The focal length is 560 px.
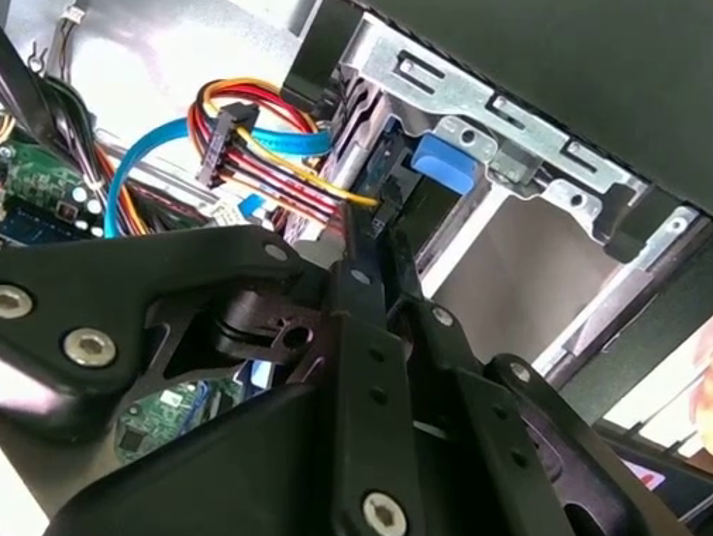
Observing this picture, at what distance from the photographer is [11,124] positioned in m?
0.267

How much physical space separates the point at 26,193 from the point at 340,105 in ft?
0.636

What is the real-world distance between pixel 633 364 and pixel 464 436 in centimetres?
9.5

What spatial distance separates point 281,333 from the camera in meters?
0.113

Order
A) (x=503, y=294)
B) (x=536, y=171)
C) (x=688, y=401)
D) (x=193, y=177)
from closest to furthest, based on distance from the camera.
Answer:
1. (x=536, y=171)
2. (x=503, y=294)
3. (x=193, y=177)
4. (x=688, y=401)

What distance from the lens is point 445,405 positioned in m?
0.101

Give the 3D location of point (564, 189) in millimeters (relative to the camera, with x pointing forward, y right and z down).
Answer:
(153, 56, -21)

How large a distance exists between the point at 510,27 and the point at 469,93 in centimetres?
1.6

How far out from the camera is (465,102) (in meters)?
0.130

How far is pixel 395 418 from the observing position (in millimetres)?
81

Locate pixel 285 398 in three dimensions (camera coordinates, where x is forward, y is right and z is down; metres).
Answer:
(0.084, -0.011, 0.020)

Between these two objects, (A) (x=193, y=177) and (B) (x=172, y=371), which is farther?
(A) (x=193, y=177)

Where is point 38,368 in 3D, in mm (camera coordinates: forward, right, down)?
(63, -38, 12)

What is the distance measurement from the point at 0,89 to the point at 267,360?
13.2cm

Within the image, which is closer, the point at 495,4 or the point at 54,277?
the point at 54,277

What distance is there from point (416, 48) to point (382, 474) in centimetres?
9.2

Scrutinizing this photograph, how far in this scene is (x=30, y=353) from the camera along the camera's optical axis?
0.064 m

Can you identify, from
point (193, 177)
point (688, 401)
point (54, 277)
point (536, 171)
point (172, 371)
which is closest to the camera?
point (54, 277)

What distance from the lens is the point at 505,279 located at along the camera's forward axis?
0.833 ft

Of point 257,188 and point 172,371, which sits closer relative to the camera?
point 172,371

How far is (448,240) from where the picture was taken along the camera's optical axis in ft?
0.549

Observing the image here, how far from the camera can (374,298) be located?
0.375ft

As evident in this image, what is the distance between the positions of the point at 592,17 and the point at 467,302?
17.7cm
